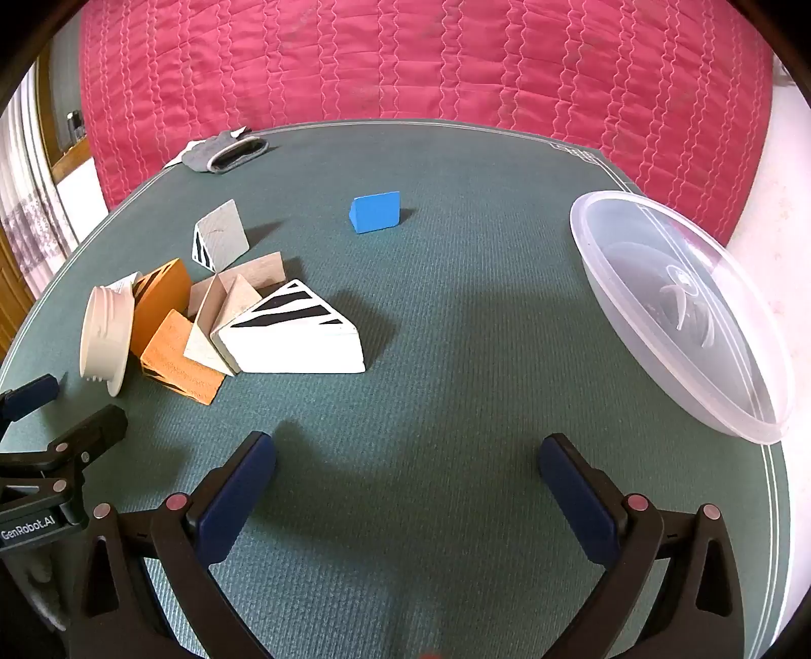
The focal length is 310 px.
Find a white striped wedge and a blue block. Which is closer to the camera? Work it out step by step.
White striped wedge: at (294, 335), depth ≈ 11.1 cm
Blue block: at (375, 212), depth ≈ 18.7 cm
Compare the depths: 11.1 < 18.7
Closer to the camera: white striped wedge
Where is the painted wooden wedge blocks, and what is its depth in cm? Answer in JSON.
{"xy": [246, 318], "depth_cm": 11.2}
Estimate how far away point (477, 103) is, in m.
0.391
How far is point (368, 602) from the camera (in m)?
0.076
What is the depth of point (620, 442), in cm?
10.9
